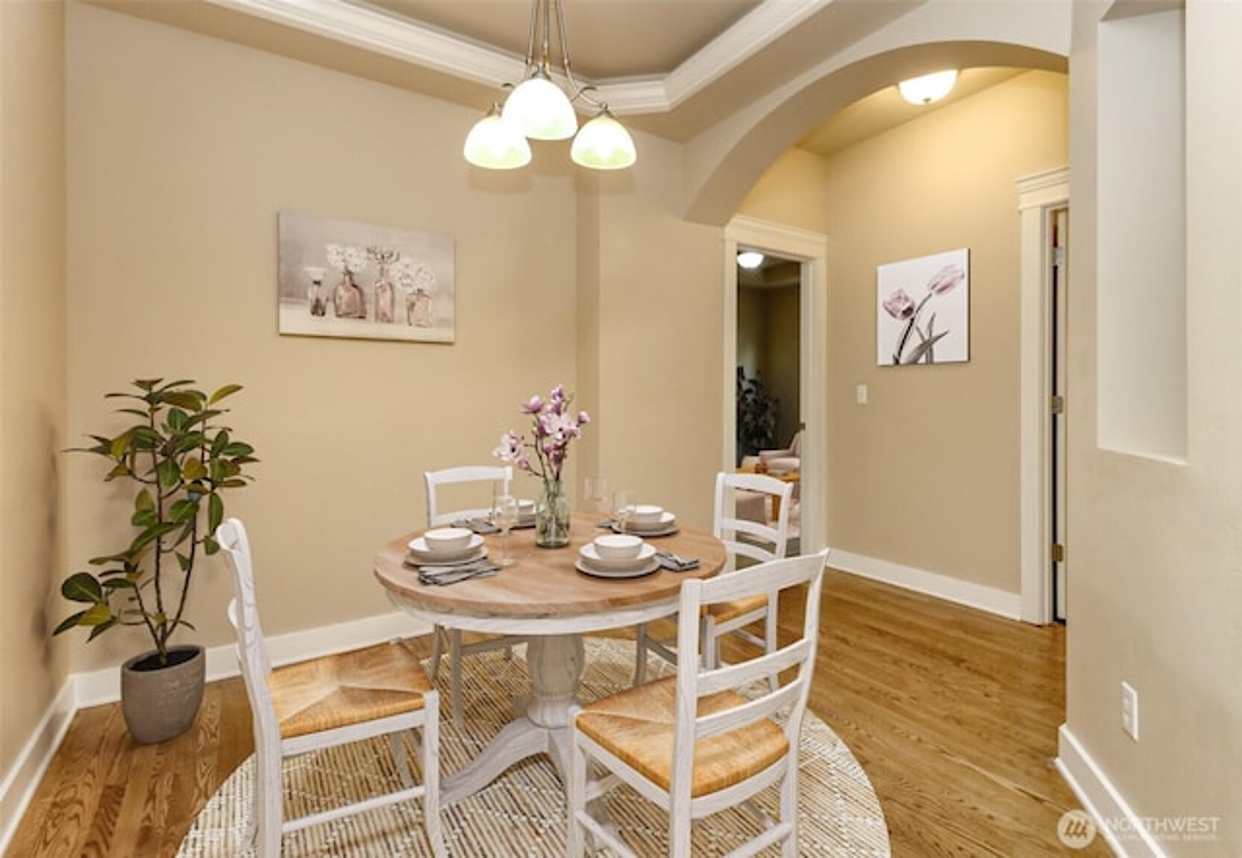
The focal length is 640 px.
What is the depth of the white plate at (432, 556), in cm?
178.6
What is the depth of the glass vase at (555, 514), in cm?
202.9
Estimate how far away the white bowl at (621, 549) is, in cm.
171.5
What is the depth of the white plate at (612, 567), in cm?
169.7
